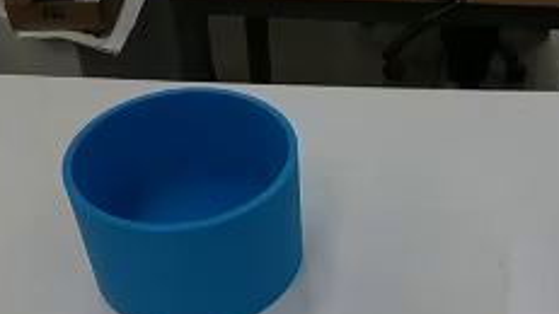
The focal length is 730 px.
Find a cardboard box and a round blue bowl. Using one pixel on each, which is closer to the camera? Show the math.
Cardboard box: at (61, 15), depth ≈ 151.4 cm
Round blue bowl: at (182, 177), depth ≈ 63.3 cm
Depths: 63.3 < 151.4
Answer: round blue bowl
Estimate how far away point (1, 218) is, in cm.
63.0
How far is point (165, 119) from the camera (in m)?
0.59
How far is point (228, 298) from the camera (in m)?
0.51
